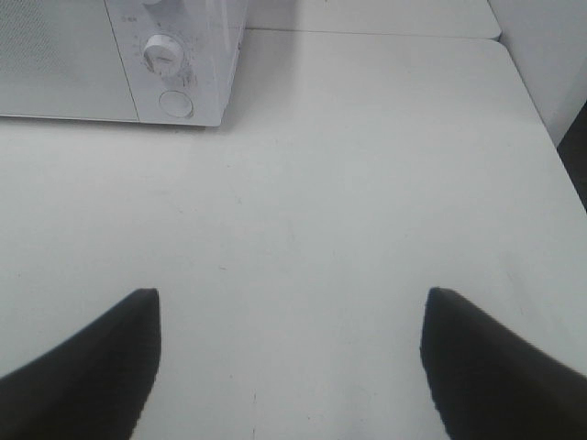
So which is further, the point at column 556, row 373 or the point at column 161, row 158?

The point at column 161, row 158, I'd say.

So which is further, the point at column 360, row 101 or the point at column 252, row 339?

The point at column 360, row 101, I'd say.

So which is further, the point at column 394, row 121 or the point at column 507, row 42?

The point at column 507, row 42, I'd say.

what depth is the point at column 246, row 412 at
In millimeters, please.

About 344 mm.

